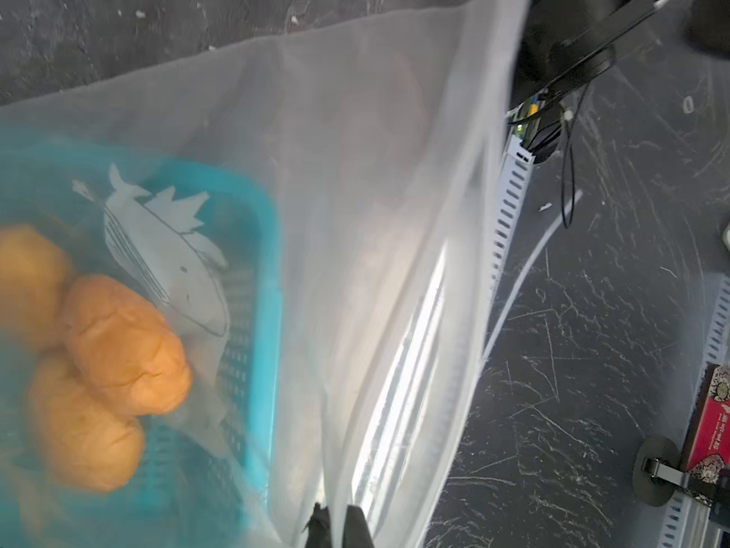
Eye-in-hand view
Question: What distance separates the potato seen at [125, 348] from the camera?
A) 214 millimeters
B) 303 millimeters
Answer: A

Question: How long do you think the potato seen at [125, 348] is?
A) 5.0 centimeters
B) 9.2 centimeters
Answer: B

